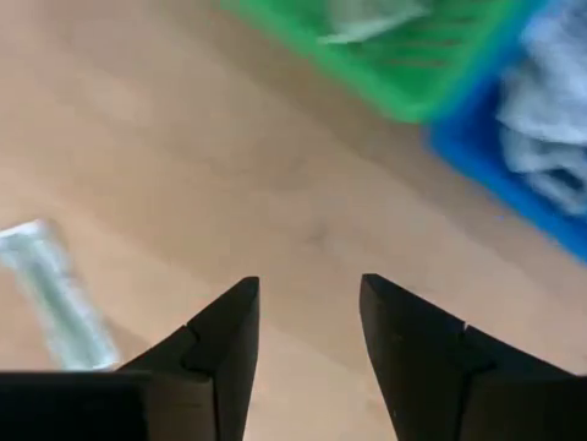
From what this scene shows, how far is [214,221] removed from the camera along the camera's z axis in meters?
0.181

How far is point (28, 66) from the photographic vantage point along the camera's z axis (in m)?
0.156

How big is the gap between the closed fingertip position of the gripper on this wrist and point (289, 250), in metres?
0.078

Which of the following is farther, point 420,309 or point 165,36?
point 165,36

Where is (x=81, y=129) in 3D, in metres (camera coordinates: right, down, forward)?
(-0.092, -0.039, 0.165)

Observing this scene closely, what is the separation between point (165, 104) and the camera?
0.536 ft

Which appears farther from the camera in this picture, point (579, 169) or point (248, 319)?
point (579, 169)

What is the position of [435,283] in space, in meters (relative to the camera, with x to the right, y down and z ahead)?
(0.068, 0.030, 0.194)

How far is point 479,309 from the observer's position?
0.200 metres

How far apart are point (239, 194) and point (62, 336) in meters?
0.123

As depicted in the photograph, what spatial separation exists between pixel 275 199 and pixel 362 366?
10.2 centimetres

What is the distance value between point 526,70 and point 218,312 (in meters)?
0.132

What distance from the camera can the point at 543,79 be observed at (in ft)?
0.452

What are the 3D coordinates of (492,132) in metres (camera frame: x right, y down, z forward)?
(0.075, -0.033, 0.154)

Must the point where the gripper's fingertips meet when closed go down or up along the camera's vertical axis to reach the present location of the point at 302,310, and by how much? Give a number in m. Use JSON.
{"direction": "down", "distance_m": 0.026}

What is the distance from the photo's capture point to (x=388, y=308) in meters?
0.086

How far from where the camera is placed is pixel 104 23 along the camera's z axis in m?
0.152

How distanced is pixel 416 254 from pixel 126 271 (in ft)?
0.456

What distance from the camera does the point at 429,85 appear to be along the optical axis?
112mm

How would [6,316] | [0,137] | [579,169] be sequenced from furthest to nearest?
[6,316] > [0,137] > [579,169]

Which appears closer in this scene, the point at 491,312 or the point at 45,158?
the point at 45,158

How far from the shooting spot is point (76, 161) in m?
0.170

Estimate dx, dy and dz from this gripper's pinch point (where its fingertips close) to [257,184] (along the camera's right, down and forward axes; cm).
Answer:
(-2.0, -3.5, 6.6)

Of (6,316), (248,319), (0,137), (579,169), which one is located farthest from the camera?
(6,316)

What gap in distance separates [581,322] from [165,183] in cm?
21.3

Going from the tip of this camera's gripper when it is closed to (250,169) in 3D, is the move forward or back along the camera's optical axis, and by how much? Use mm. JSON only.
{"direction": "forward", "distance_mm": 64}
